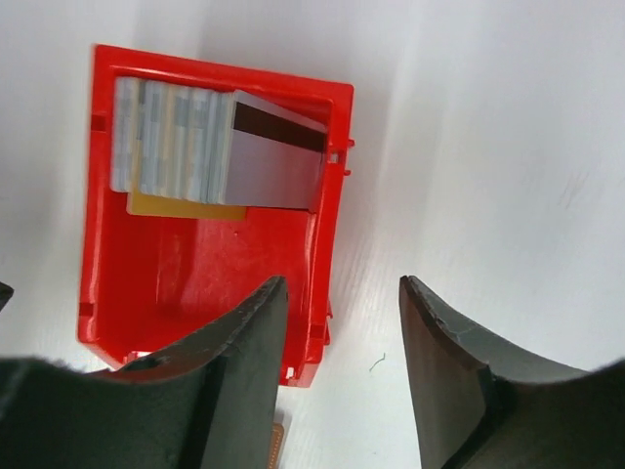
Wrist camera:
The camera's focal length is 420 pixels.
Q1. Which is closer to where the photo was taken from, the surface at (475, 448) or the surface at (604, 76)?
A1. The surface at (475, 448)

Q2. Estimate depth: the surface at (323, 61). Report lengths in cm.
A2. 27.2 cm

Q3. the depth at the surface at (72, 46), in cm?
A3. 27.0 cm

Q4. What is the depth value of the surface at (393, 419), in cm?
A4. 30.7 cm

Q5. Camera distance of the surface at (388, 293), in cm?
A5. 29.3 cm

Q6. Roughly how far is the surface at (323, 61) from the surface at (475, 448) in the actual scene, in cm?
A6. 25.5 cm

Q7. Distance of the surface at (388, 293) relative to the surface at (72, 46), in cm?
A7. 25.5 cm

